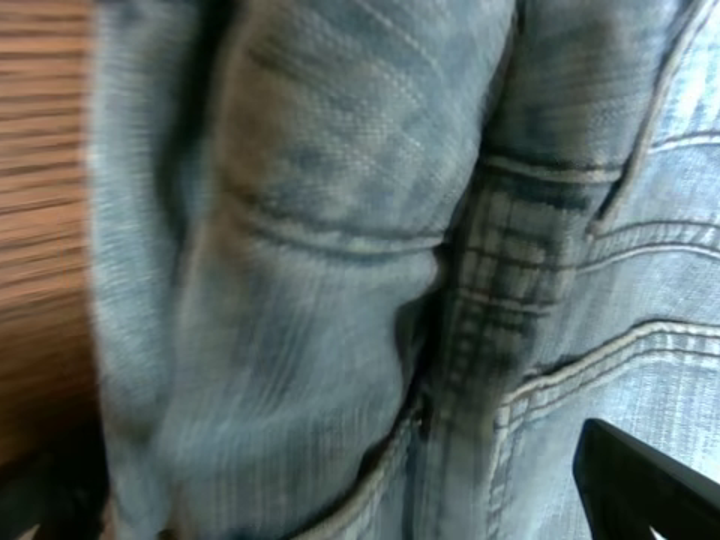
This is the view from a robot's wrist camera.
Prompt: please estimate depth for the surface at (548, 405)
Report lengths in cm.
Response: 13.3 centimetres.

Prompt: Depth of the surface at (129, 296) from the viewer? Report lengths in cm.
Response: 8.3 centimetres.

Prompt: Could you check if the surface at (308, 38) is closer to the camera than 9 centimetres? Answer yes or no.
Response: Yes.

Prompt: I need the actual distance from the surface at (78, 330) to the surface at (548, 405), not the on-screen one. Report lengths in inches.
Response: 4.5 inches.

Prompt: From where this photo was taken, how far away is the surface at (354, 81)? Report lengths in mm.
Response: 76 millimetres.

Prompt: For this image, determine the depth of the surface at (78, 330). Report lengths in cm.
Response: 8.7 centimetres.

